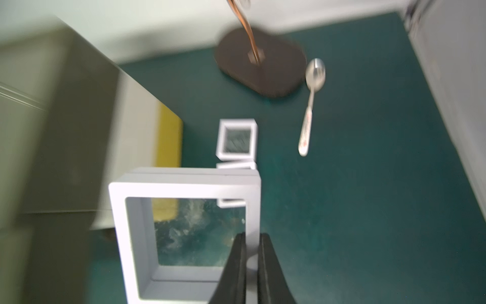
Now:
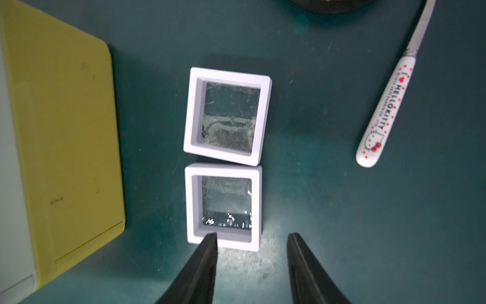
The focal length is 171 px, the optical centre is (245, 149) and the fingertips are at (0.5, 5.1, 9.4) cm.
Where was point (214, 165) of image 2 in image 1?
[231, 162]
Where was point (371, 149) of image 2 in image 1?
[303, 145]
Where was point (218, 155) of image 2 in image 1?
[234, 156]
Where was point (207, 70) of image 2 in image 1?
[228, 121]
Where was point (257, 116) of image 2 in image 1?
[251, 138]
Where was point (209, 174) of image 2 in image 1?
[228, 167]
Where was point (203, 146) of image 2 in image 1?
[227, 154]
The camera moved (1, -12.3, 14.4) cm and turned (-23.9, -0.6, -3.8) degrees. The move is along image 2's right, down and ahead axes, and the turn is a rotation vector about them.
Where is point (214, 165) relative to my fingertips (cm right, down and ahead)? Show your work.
Match in image 1: (231, 162)
Lens distortion: small
Corrected for the turn = (231, 162) rotated by (23.9, 0.6, 3.8) degrees = (234, 87)
Parallax in y = 87 - 165 = -78 px
Pixels from centre = 87 - 149 = -62 px
Depth = (focal length * move down - pixels from centre * move ahead) / parallax = (171 * (-12.3) - (-62) * 14.4) / (-78) = (-2103.3 - (-892.8)) / (-78) = -1210.5 / (-78) = 15.5 cm
Right of the camera = (x - centre x) * depth / focal length = (214 - 245) * 15.5 / 171 = -2.8 cm
Down from the camera = (y - centre y) * depth / focal length = (165 - 149) * 15.5 / 171 = 1.5 cm
Offset = (right, down, depth) - fingertips = (-2.8, 1.5, 15.5) - (0.5, 5.1, 9.4) = (-3.3, -3.6, 6.1) cm
Between the fingers? no
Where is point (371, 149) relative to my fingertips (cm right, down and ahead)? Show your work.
Match in image 1: (303, 145)
Lens distortion: small
Corrected for the turn = (303, 145) rotated by (23.9, 0.6, 3.8) degrees = (314, 73)
Parallax in y = 73 - 149 = -76 px
Pixels from centre = 73 - 149 = -76 px
Depth = (focal length * move down - pixels from centre * move ahead) / parallax = (171 * (-12.3) - (-76) * 14.4) / (-76) = (-2103.3 - (-1094.4)) / (-76) = -1008.9 / (-76) = 13.3 cm
Right of the camera = (x - centre x) * depth / focal length = (371 - 245) * 13.3 / 171 = 9.8 cm
Down from the camera = (y - centre y) * depth / focal length = (149 - 149) * 13.3 / 171 = 0.0 cm
Offset = (right, down, depth) - fingertips = (9.8, 0.0, 13.3) - (0.5, 5.1, 9.4) = (9.3, -5.1, 3.9) cm
Between the fingers? no
